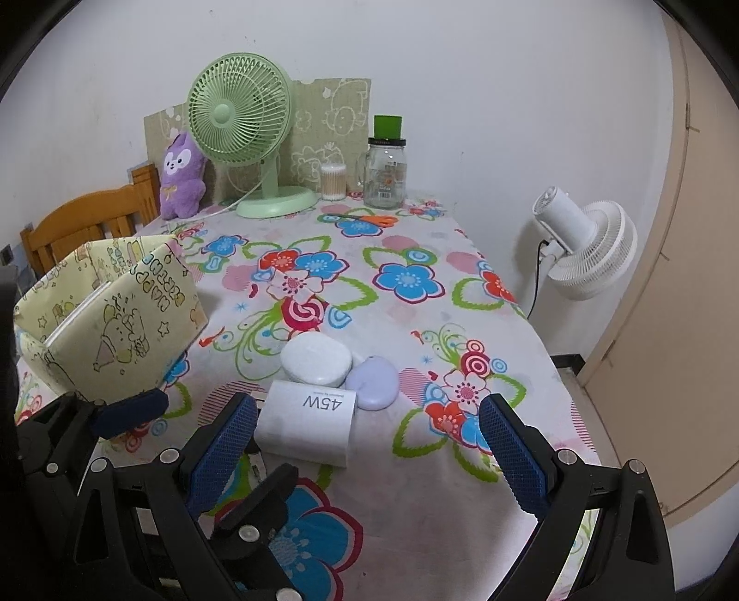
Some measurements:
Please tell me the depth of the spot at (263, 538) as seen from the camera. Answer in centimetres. 7.2 centimetres
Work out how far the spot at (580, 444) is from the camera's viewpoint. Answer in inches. 6.2 inches
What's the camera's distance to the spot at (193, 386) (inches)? 7.7 inches
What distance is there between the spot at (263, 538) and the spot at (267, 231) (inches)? 17.5 inches
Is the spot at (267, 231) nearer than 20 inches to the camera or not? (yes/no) Yes
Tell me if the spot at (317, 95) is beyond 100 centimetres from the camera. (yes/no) No
